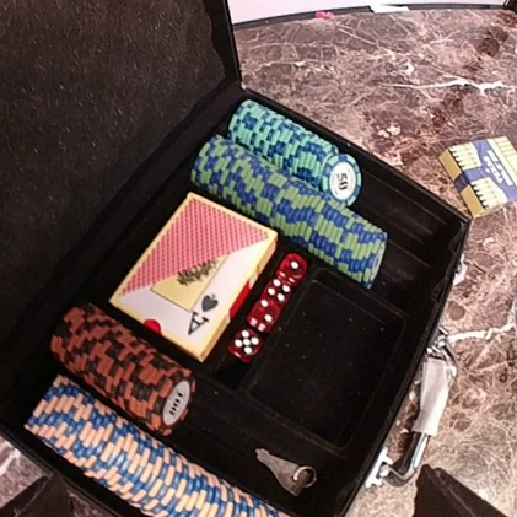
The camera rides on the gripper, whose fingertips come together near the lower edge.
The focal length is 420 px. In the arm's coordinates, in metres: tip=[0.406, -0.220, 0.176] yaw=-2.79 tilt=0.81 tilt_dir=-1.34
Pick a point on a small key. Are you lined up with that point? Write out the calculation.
Small key: pixel (294, 477)
Going straight down, the gripper lands at: (210, 469)
Error right in the image: about 0.051 m
Error up in the image: about -0.007 m
Image right, in the arm's axes = (cos(yaw), sin(yaw)) = (cos(-2.79), sin(-2.79)) = (-0.939, -0.344)
Image up, in the arm's axes = (-sin(yaw), cos(yaw)) = (0.344, -0.939)
Move = error right * image right + error up * image up = 0.051 * (-0.939, -0.344) + (-0.007) * (0.344, -0.939) = (-0.050, -0.011) m
Target = tip + move = (0.406, -0.220) + (-0.050, -0.011) = (0.356, -0.231) m
Distance to move = sqrt((-0.050)^2 + (-0.011)^2) = 0.051 m
Lined up (within 0.02 m)? 0.051 >= 0.02, so no
